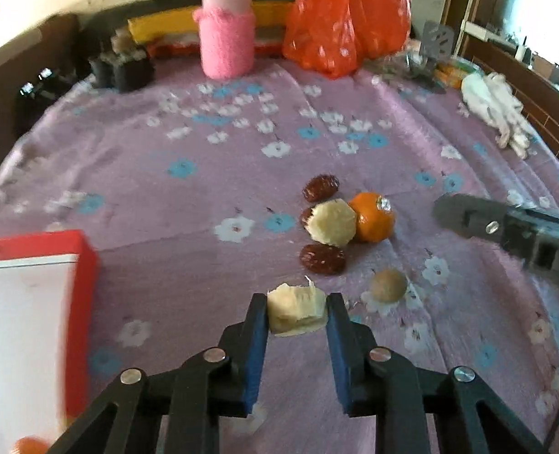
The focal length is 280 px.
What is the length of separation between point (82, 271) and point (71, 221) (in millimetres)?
81

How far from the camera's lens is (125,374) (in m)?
0.065

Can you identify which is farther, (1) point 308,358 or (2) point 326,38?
(2) point 326,38

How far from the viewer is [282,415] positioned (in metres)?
0.118

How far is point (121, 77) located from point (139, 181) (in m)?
0.238

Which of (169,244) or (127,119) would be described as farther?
(127,119)

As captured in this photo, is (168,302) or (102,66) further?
(102,66)

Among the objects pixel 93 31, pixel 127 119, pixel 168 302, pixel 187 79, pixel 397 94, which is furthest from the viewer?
pixel 93 31

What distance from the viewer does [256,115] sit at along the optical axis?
0.953 feet

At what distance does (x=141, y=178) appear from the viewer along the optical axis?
22.3 centimetres

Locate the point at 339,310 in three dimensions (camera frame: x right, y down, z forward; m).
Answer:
(0.022, 0.031, 0.101)

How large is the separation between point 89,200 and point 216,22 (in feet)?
0.885

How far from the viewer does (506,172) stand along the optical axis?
259 millimetres

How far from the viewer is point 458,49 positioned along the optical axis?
1.086 metres

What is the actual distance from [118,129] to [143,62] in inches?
5.53

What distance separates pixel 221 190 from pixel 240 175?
0.88 inches

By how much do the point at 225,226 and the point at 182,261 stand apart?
0.129ft

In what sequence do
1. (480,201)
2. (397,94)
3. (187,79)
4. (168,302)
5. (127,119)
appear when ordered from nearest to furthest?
(480,201) < (168,302) < (127,119) < (397,94) < (187,79)

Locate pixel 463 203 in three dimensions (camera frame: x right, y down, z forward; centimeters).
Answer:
(10.0, -1.3, 13.0)

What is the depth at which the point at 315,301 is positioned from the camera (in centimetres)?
11.2

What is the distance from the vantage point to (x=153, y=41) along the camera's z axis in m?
0.374

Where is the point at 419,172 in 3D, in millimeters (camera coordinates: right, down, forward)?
(134, -52, 243)

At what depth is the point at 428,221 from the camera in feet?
0.671
